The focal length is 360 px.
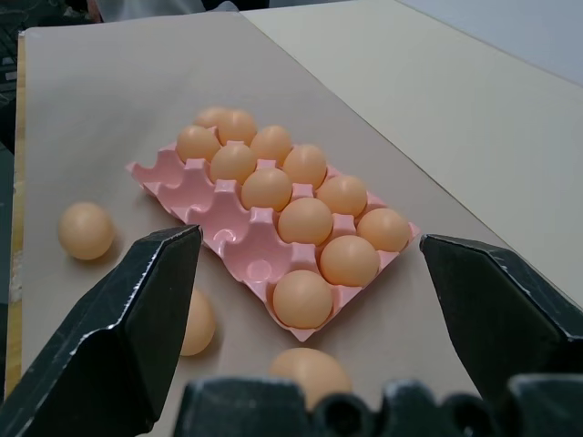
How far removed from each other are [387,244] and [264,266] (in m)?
0.093

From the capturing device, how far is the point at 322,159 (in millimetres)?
326

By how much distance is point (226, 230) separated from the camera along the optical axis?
300 millimetres

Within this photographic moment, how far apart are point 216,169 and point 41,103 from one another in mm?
307

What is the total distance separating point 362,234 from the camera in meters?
0.278

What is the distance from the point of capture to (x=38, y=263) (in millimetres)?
280

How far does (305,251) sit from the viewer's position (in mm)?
260

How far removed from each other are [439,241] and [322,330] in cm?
17.4

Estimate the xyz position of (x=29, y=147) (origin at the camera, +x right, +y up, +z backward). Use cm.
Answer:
(-28.2, 7.7, -38.9)

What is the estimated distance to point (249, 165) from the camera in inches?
12.45

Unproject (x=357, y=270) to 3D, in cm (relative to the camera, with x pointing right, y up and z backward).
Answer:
(4.8, -3.7, -24.5)

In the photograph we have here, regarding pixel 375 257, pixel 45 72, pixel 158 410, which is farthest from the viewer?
pixel 45 72

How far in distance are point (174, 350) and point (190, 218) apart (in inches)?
8.41

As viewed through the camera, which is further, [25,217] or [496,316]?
[25,217]

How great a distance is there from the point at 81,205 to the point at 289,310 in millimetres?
186

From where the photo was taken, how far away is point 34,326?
0.245 metres

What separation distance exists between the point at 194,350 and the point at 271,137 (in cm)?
20.8

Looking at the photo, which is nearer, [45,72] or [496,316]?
[496,316]

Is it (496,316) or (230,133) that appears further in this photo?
(230,133)

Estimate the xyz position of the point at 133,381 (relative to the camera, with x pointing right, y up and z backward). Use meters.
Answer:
(-0.027, -0.029, -0.062)

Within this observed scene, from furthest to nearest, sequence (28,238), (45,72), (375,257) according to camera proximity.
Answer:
(45,72) → (28,238) → (375,257)

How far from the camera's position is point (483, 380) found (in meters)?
0.075

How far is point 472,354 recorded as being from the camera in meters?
0.079
